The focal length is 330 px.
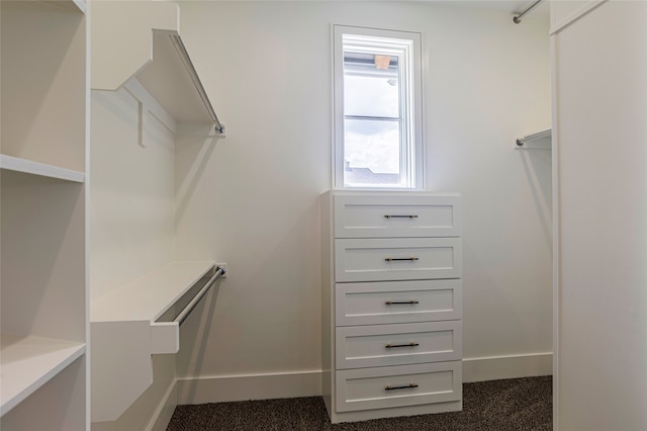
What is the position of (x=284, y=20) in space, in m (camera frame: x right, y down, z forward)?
(-0.24, -1.22, 2.06)

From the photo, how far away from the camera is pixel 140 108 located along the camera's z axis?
4.51 ft

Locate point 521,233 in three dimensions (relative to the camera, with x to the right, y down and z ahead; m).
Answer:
(1.38, 0.12, 2.30)

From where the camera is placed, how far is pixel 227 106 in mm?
2010

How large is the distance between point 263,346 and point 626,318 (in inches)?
67.3

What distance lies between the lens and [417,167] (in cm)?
219

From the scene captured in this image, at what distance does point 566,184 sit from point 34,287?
4.79ft

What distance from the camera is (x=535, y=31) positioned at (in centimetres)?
235

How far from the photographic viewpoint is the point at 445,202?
182 cm

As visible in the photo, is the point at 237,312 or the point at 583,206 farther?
the point at 237,312

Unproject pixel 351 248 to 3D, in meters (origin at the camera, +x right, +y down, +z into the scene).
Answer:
(0.15, 0.17, 1.73)

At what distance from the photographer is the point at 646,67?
2.93 ft

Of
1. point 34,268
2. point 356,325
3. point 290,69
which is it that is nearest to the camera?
point 34,268

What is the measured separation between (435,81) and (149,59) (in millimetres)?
1863

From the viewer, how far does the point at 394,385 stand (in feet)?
5.73

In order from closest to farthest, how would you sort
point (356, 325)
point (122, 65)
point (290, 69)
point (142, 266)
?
point (122, 65) < point (142, 266) < point (356, 325) < point (290, 69)

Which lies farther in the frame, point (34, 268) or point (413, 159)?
point (413, 159)

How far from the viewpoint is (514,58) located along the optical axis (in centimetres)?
232

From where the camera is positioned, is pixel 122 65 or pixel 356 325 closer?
pixel 122 65

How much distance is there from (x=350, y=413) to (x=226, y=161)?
157cm

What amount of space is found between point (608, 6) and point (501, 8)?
1.57 metres

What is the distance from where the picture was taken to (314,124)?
2086mm

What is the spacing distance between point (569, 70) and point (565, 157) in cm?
29
